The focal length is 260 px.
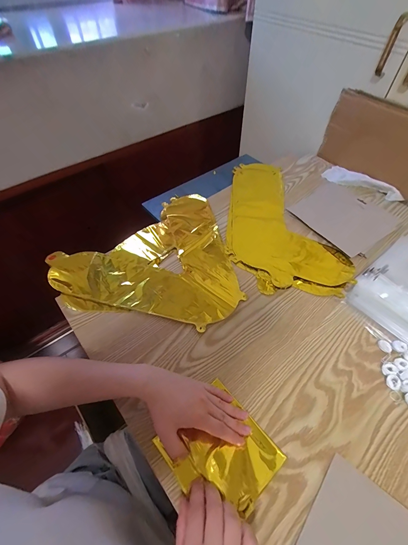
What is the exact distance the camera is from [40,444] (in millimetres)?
1167

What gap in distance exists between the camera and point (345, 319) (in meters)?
0.464

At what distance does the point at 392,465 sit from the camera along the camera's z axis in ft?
1.110

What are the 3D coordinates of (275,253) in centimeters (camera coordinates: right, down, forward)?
(15.5, -4.0, 55.3)

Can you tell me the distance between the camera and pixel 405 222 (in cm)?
61.4

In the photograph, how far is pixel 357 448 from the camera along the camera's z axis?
34.9 cm

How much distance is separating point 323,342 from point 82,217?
0.799m

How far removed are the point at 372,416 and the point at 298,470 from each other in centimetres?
13.7

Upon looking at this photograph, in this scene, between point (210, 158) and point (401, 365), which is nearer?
point (401, 365)

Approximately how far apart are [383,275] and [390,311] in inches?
3.06

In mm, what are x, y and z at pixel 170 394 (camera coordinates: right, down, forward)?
(-42, 157, 328)

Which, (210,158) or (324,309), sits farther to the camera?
(210,158)

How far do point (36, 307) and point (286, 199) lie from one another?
1082mm

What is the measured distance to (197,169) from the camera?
1.080m

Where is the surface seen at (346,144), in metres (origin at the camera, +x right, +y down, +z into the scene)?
(0.394, -0.352, 0.705)

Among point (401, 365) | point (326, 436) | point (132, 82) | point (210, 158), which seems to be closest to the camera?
point (326, 436)

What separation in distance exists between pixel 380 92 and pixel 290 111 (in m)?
0.567

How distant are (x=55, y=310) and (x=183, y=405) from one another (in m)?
1.067

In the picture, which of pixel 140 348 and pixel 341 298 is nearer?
pixel 140 348

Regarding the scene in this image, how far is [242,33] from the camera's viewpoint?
3.121 ft

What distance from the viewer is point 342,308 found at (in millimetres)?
476

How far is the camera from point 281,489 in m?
0.322

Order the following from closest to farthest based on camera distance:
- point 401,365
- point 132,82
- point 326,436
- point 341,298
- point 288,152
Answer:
point 326,436
point 401,365
point 341,298
point 132,82
point 288,152
